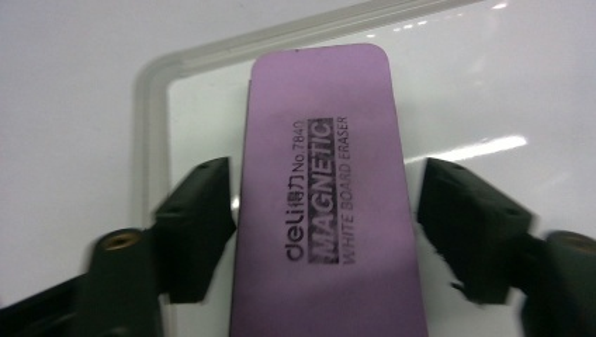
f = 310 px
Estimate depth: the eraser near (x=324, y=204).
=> Approximately 8.1 cm.
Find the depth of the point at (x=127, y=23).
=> Approximately 19.5 cm.
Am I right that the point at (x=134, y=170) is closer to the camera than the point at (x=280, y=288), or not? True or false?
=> False.
